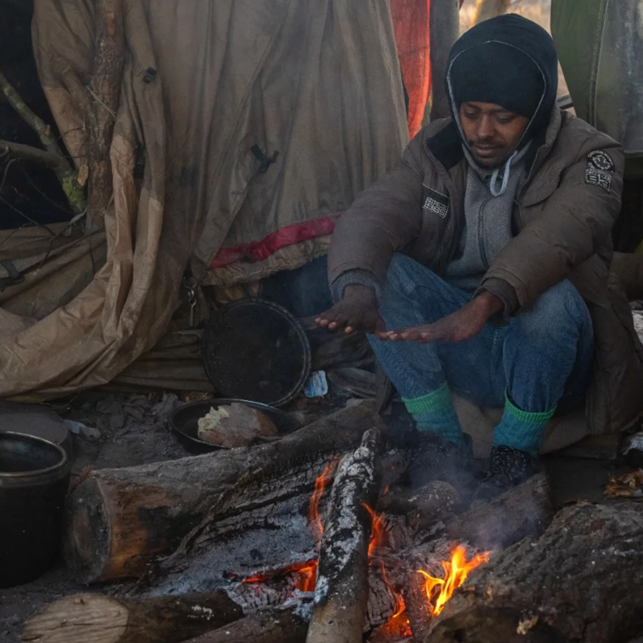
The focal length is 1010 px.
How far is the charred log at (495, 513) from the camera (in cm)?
330.5
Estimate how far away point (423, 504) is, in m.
3.46
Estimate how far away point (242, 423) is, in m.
4.15
